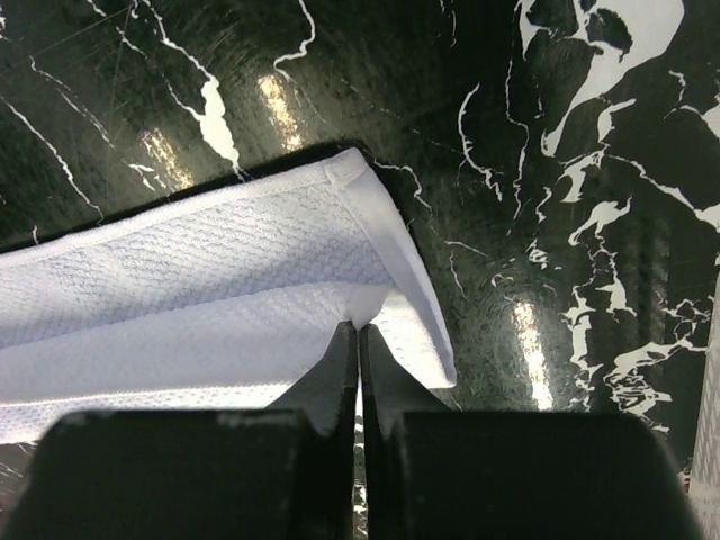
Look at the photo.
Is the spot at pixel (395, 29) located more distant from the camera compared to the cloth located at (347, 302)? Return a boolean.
false
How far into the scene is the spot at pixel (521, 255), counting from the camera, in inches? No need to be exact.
7 inches
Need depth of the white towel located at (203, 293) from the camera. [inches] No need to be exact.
8 inches
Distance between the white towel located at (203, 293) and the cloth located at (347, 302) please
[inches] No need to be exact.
3 inches
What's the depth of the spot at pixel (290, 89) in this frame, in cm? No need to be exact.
14 centimeters
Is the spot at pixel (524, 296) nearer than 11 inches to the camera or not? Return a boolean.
true
